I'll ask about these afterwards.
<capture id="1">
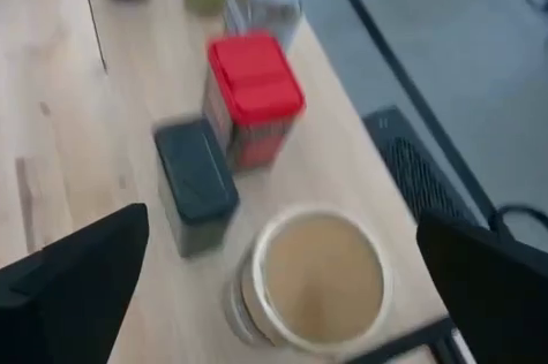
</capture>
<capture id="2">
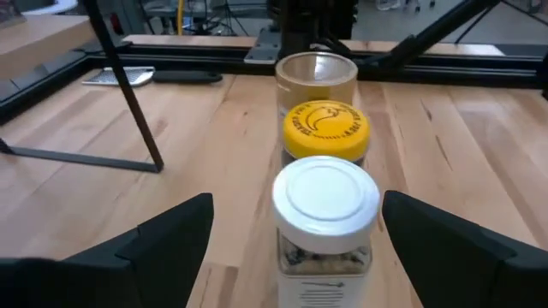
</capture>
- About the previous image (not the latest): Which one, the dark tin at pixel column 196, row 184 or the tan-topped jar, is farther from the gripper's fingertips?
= dark tin
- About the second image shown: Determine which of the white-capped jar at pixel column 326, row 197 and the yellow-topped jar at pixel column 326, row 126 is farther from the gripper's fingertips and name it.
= yellow-topped jar
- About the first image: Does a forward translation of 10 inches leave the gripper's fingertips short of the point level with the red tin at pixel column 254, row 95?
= no
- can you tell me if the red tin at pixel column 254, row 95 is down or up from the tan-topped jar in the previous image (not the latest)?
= up
